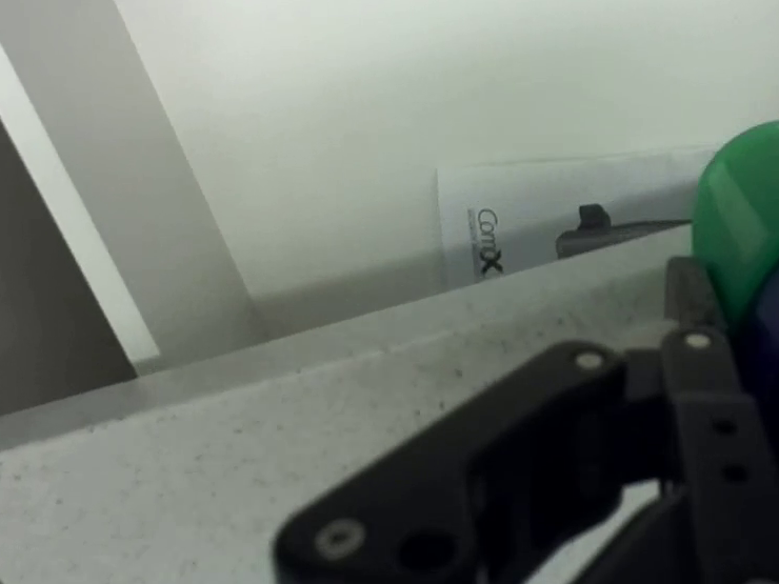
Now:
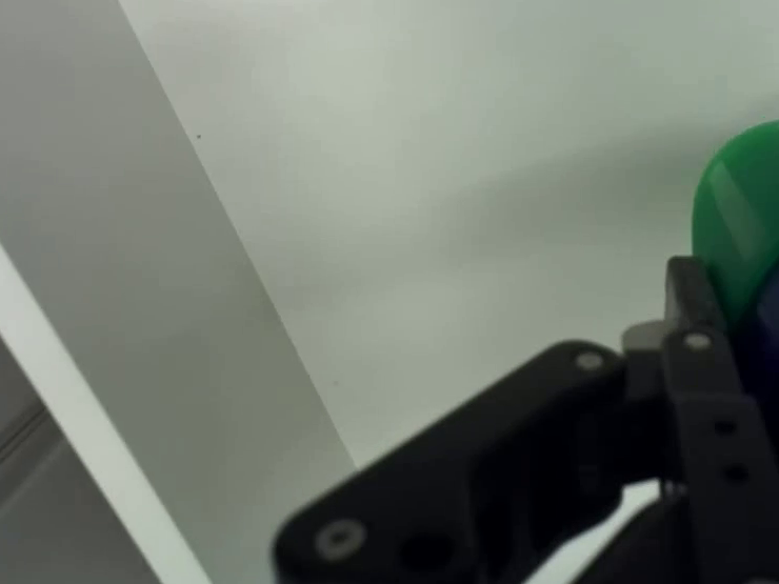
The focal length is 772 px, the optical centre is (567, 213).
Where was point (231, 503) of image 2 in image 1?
[62, 86]
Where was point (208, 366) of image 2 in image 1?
out of view
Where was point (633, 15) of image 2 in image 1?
out of view
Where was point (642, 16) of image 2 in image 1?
out of view
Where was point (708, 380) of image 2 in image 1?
on the gripper
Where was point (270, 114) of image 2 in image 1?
out of view
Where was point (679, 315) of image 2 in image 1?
on the gripper
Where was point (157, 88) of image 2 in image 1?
out of view
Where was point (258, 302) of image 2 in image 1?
out of view
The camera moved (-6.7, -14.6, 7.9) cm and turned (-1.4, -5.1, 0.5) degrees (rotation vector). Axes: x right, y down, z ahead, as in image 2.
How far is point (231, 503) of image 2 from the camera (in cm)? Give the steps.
Same point in image 1: (62, 86)
Lens distortion: small
With the camera's turn undone = (62, 86) rotated by (1.4, 5.1, -0.5) degrees = (152, 78)
Parallax in y = 78 - 503 = -425 px
Pixels from centre = 78 - 213 = -135 px
Depth = (focal length · move down - pixels from centre · move ahead) / parallax = (772 · (-14.6) - (-135) · 7.9) / (-425) = (-11271.2 - (-1066.5)) / (-425) = -10204.7 / (-425) = 24.0 cm
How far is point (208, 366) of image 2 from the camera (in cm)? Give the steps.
Same point in image 1: out of view, so can't triangulate
Depth ≈ 25.0 cm
